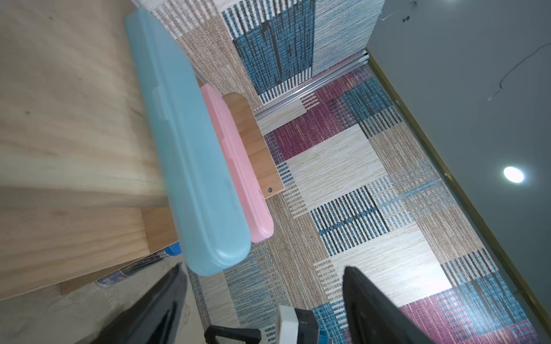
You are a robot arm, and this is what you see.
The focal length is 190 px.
The light blue case @ column 203, row 199 closer than 2.5 centimetres to the fingertips? Write 1 for yes and 0 for no.
=> 0
The floor pink case @ column 242, row 172 closer than 30 centimetres to the fingertips? Write 1 for yes and 0 for no.
=> 1
